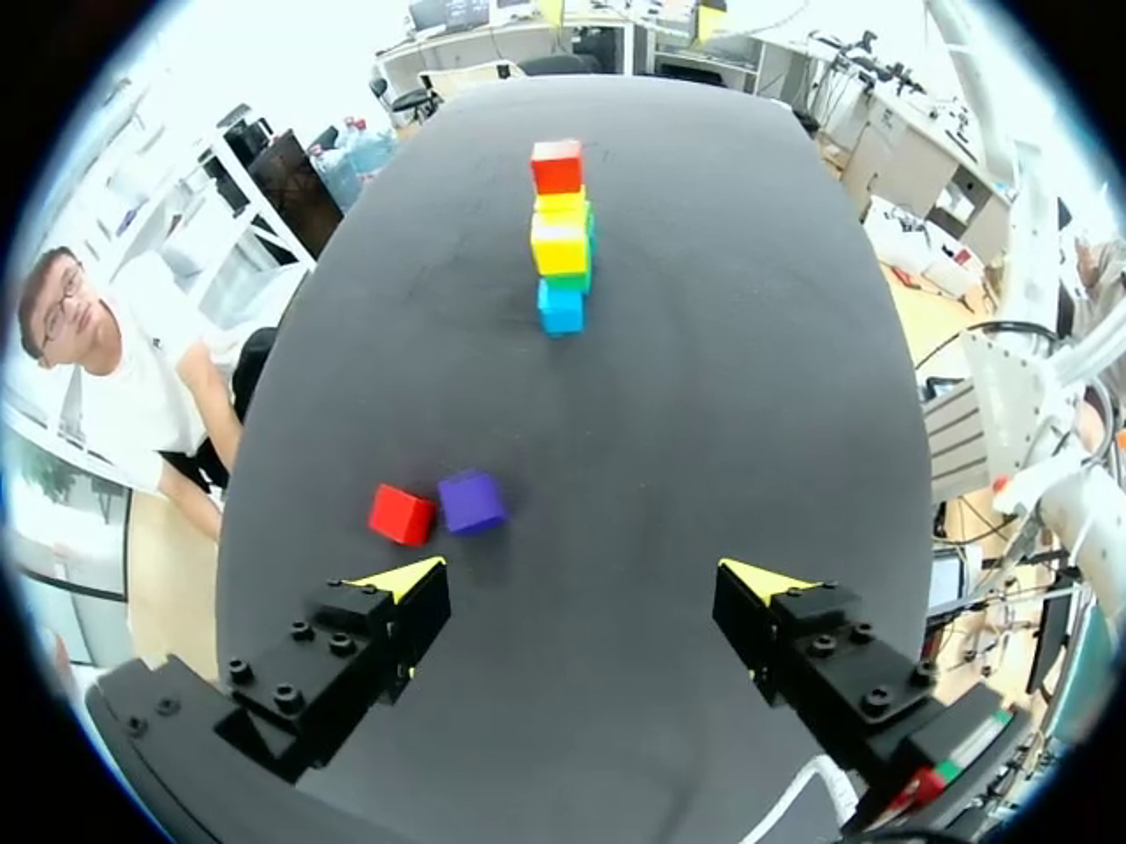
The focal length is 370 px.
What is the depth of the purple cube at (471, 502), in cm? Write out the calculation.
Physical span ≈ 3.5 cm
Opposite edges: (463, 473), (479, 529)
Apparent span = √((479 − 463)² + (529 − 473)²) = 58 px
Distance = focal length × physical span ÷ apparent span = 370 × 3.5 ÷ 58 = 22.3 cm
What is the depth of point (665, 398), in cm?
25.9
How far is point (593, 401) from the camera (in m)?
0.26
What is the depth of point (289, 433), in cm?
26.6
